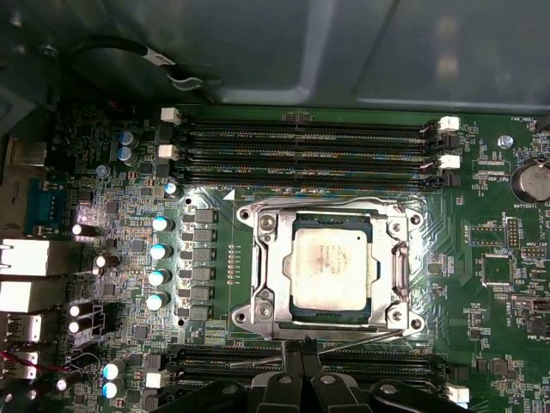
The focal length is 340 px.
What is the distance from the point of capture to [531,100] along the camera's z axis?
0.181 meters

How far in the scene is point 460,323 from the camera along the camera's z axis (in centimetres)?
18.2

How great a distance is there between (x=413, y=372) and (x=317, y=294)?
0.064 metres

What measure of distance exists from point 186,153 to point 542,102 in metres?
0.195

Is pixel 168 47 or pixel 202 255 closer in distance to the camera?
pixel 168 47

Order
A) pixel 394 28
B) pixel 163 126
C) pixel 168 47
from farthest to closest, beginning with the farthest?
pixel 163 126, pixel 168 47, pixel 394 28

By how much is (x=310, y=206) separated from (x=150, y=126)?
10.2 cm

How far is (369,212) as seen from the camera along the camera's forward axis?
0.186m

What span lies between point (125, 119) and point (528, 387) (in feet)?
0.870

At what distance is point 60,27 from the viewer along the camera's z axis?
133mm

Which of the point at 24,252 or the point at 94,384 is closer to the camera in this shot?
the point at 24,252

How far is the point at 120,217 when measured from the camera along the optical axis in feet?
0.622

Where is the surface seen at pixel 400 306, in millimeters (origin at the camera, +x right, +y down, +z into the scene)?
(67, 50, 178)

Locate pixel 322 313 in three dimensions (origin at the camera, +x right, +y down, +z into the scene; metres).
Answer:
(0.026, 0.054, 0.182)

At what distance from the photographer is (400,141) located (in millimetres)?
190

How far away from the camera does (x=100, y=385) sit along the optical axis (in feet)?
0.591

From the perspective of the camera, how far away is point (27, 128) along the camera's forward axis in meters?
0.176

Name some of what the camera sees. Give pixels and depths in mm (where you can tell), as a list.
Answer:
- thin wire locking lever (362,344)
- cpu cover (267,259): 181 mm
